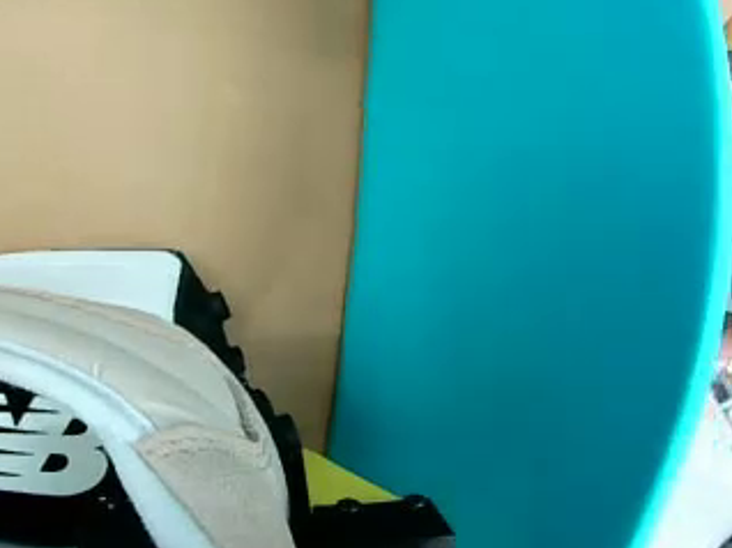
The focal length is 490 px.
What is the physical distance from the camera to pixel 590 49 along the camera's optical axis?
78mm

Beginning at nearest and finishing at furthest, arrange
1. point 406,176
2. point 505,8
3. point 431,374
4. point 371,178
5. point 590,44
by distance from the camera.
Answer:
point 590,44, point 505,8, point 431,374, point 406,176, point 371,178

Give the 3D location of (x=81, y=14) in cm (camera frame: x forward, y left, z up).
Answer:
(13.0, 9.4, 9.2)

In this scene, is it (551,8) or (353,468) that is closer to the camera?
(551,8)

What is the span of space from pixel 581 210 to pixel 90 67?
0.152 meters

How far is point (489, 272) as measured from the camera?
0.347ft

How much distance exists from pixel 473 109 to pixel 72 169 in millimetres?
125

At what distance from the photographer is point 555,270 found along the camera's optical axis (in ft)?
0.285

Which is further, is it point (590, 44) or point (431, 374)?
point (431, 374)

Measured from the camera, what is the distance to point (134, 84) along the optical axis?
142 mm

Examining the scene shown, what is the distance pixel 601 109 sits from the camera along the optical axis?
0.253ft

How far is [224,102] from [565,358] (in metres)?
0.134

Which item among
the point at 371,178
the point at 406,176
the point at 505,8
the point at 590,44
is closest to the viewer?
the point at 590,44

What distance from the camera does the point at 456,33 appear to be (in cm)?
11.9

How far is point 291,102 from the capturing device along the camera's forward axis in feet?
0.542

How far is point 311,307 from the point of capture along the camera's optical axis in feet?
0.579

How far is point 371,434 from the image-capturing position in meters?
0.153

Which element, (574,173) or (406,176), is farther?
(406,176)

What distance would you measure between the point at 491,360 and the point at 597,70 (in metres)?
0.063

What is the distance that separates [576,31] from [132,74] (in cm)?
13.6

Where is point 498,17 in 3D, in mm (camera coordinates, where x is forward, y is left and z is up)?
(103, -34, 60)

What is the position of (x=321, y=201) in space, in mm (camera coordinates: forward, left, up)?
(174, 16, 26)
